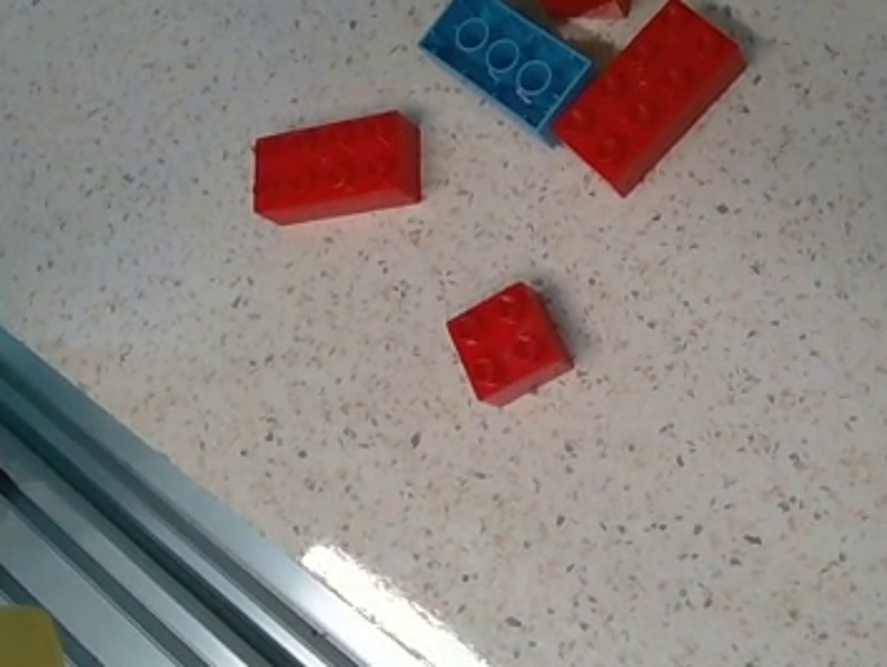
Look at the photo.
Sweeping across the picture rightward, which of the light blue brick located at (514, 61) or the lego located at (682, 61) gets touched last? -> The lego
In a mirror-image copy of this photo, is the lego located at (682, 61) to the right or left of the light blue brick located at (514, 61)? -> Left
